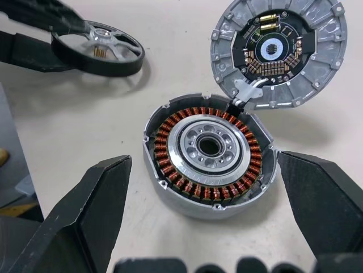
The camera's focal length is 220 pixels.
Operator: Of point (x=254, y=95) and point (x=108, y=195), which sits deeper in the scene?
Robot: point (x=254, y=95)
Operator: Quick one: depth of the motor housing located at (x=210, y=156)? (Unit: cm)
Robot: 15.1
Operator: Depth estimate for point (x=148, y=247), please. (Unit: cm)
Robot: 13.3
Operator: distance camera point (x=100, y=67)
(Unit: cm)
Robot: 18.8
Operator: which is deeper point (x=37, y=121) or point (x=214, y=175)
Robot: point (x=37, y=121)
